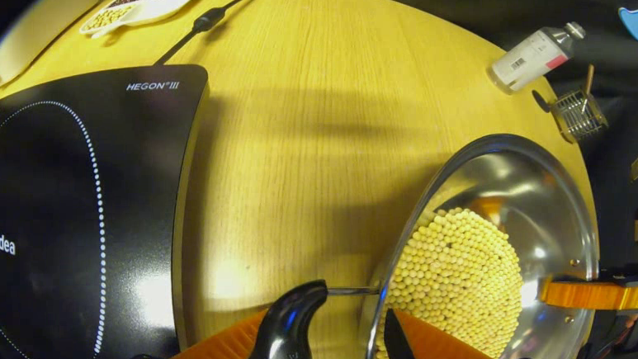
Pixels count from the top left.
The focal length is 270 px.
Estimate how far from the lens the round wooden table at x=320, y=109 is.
Approximately 20.0 centimetres

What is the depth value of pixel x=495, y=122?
Approximately 26.2 centimetres

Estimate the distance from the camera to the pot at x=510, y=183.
Approximately 17.3 centimetres

